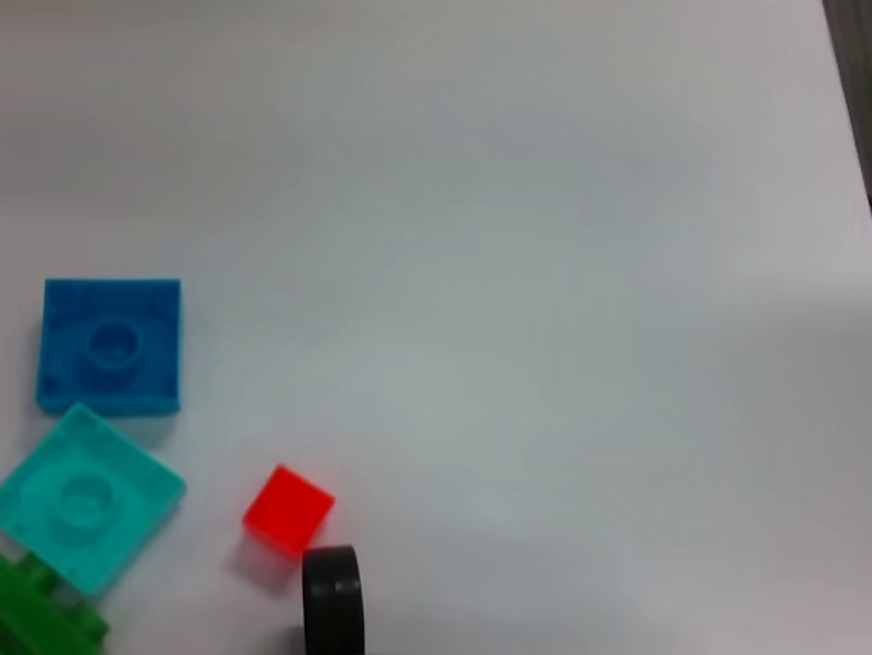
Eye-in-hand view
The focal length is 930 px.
1. To shift a digital zoom from framing the green block @ <65, 638> to framing the small red block @ <285, 516>, which horizontal direction must the view pan in the image, right or left?
right
2. Scanning the image from right to left, is the small red block @ <285, 516> passed before the green block @ <65, 638>?
yes
3. Which has less clearance from the photo's top edge, the small red block @ <285, 516> or the green block @ <65, 638>?
the small red block
